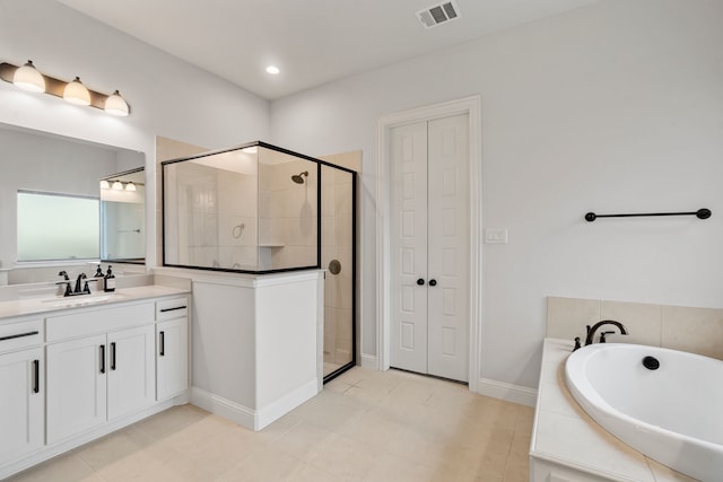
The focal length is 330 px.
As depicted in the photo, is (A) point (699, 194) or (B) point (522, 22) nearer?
(A) point (699, 194)

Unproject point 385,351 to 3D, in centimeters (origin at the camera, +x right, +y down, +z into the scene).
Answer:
(24, 108, 318)

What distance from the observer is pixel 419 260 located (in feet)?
10.1

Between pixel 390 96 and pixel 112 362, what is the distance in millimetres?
3046

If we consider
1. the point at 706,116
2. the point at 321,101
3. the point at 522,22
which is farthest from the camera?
the point at 321,101

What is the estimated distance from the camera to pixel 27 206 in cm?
218

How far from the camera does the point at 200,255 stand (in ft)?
8.83

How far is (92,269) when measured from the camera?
97.5 inches

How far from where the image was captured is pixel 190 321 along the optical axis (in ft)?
8.41

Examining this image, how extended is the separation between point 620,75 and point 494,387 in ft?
8.00

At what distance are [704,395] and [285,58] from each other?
3759mm

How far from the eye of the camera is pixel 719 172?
196 cm

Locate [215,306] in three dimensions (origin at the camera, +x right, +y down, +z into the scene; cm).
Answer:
(-109, 49, 242)

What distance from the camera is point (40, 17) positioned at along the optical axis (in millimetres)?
2174

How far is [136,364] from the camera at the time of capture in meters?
2.24

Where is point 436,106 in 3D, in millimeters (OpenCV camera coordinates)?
(660, -1181, 2857)

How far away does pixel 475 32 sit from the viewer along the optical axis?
8.48 ft

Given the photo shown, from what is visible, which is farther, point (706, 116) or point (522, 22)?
point (522, 22)

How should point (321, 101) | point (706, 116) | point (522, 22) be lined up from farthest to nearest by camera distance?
point (321, 101)
point (522, 22)
point (706, 116)

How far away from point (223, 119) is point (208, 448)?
292 centimetres

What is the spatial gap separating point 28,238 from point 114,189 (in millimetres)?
648

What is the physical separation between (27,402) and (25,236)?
1.07m
